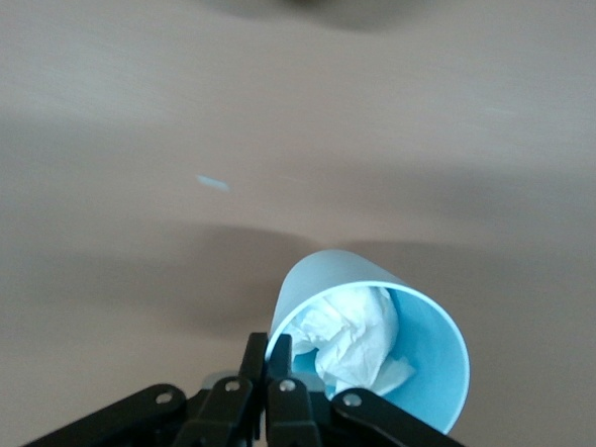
the cup seen at (402, 321) camera range (cm) = 21.0
closest to lens, point (46, 377) or point (395, 310) = point (395, 310)
distance camera to point (188, 10) (cm) = 22.3
